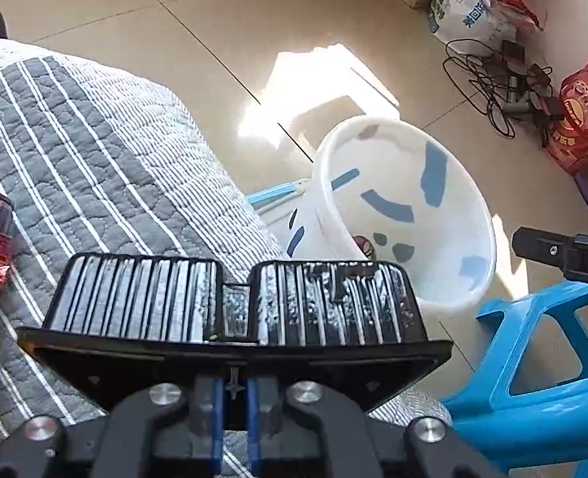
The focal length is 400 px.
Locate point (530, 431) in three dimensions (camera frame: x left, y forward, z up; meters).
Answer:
(-0.292, 0.378, -0.230)

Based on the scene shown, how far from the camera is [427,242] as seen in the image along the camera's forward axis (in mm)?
422

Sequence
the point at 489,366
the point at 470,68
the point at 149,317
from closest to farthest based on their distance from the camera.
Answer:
the point at 149,317
the point at 489,366
the point at 470,68

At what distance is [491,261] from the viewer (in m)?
0.33

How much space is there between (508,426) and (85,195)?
1.727ft

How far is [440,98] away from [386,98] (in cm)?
20.7

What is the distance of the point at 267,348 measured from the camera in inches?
3.51

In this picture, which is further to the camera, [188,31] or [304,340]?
[188,31]

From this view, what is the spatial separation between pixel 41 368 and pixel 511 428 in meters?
0.50

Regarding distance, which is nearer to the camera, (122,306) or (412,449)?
(412,449)

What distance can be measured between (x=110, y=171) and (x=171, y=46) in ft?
1.92

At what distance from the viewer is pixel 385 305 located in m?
0.11

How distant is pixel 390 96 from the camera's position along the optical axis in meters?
0.90

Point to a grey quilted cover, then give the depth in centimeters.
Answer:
[96, 146], 27.4 centimeters

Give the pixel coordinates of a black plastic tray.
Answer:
(232, 320)

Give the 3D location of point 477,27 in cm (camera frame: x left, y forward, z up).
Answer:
(-63.3, 108.0, 67.1)

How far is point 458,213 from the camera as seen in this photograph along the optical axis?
15.03 inches

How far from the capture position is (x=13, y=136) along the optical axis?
0.820 feet

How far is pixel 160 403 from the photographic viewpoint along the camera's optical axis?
0.241ft
